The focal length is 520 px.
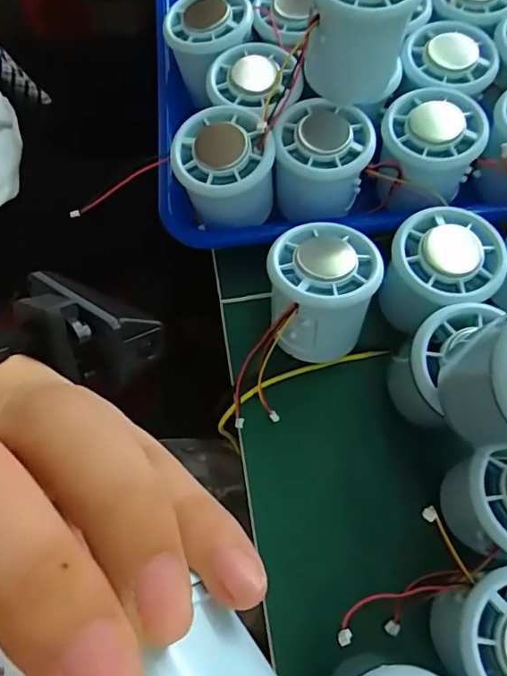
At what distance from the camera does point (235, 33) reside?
31.1cm

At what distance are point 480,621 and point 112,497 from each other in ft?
0.595

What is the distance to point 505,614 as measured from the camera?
0.204m

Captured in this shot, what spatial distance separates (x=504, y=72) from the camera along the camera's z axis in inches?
12.01

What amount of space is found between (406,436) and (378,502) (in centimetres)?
3.9

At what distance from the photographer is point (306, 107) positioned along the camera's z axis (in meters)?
0.293

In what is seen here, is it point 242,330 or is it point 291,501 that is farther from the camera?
point 242,330

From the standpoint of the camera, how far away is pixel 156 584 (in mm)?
86

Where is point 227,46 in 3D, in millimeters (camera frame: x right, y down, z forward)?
(-16, -176, 310)

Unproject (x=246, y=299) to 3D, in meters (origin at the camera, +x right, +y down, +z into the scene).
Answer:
(-0.004, -0.023, 0.318)

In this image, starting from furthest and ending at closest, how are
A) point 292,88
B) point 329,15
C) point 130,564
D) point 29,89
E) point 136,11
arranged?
point 136,11 → point 29,89 → point 292,88 → point 329,15 → point 130,564

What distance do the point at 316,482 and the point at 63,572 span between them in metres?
0.215

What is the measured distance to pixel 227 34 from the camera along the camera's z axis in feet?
1.018

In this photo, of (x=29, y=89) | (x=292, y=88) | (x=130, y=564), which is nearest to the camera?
(x=130, y=564)

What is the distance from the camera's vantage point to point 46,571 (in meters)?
0.076

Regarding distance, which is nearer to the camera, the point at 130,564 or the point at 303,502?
the point at 130,564

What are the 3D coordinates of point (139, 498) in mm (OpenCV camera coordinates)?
(-19, 27, 87)

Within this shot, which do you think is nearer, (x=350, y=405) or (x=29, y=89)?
(x=350, y=405)

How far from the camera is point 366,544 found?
0.873ft

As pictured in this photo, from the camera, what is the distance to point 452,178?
0.974 ft

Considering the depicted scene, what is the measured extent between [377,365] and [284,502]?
94 mm

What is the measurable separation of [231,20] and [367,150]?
0.396 feet
